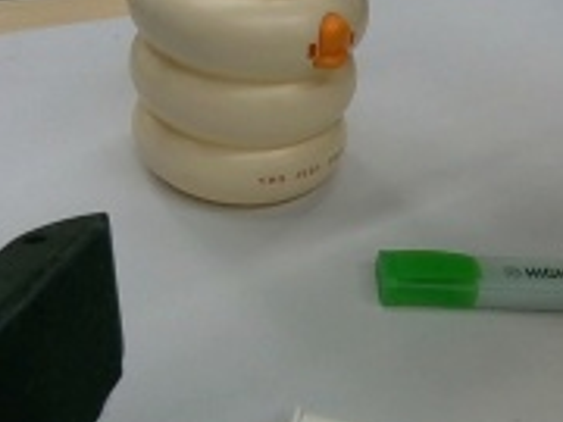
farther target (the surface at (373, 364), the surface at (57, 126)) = surface at (57, 126)
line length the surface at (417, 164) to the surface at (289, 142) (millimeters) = 97
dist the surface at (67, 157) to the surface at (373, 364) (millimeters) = 179
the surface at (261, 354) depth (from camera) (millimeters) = 252
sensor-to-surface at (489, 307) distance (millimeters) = 279
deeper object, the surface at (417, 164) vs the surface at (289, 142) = surface at (417, 164)
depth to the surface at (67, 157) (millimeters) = 334
